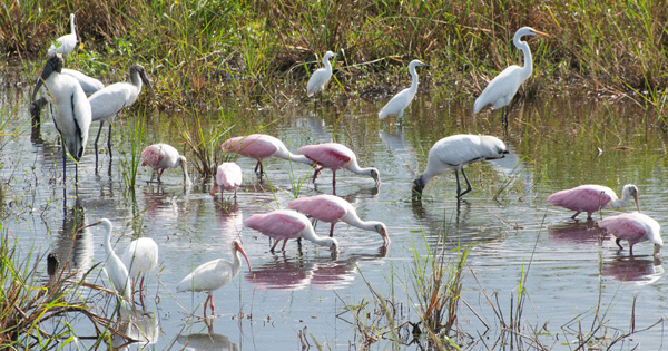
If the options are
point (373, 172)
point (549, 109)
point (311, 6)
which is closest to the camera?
point (373, 172)

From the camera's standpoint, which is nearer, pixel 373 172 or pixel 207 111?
pixel 373 172

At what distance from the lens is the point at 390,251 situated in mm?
12477

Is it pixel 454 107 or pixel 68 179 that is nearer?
pixel 68 179

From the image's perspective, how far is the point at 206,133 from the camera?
71.2ft

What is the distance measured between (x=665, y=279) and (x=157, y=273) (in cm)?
332

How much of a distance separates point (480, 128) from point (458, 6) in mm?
7141

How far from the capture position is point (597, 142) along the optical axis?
20406mm

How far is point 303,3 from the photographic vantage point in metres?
31.0

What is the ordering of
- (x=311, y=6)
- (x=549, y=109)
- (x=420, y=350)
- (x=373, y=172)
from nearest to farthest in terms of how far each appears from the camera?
1. (x=420, y=350)
2. (x=373, y=172)
3. (x=549, y=109)
4. (x=311, y=6)

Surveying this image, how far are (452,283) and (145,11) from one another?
1853 centimetres

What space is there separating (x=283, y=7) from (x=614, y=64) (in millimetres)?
7150

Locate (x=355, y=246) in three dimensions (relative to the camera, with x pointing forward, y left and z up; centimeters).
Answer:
(1290, -16, -54)

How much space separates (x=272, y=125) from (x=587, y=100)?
20.0ft

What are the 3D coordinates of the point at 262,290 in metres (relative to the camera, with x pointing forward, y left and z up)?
(10.79, 0.45, -0.72)

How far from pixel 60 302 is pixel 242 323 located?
1297 millimetres

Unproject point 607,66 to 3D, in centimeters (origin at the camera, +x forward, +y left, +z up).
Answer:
(2642, -422, 169)

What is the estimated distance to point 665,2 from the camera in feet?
84.4

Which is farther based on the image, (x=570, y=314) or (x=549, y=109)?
(x=549, y=109)

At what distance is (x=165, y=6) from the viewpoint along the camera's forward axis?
27.8 meters

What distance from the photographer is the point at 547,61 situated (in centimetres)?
2834

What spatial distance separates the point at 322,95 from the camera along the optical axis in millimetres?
29109

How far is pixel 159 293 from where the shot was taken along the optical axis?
10727 millimetres
